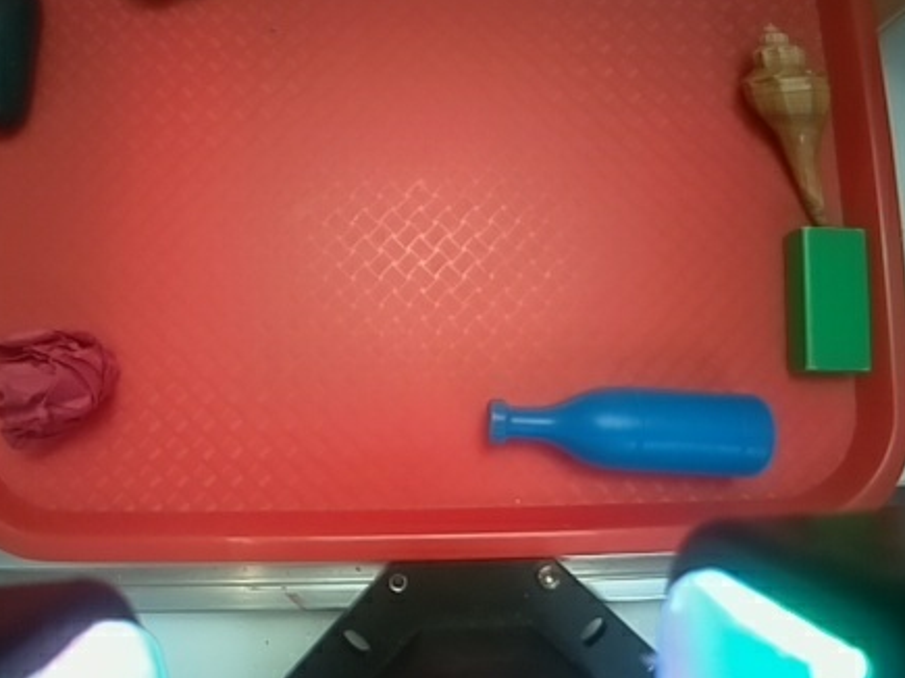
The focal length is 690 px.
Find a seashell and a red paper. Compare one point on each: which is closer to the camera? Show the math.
Seashell: at (789, 105), depth ≈ 29.1 cm
Red paper: at (44, 385), depth ≈ 24.7 cm
Depths: 24.7 < 29.1
Closer to the camera: red paper
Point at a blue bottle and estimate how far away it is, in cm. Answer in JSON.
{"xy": [633, 431], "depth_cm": 27.4}
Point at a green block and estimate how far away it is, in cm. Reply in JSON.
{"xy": [826, 300], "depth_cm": 28.8}
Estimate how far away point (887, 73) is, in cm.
31.2
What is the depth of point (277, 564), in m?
0.285
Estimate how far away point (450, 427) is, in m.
0.290
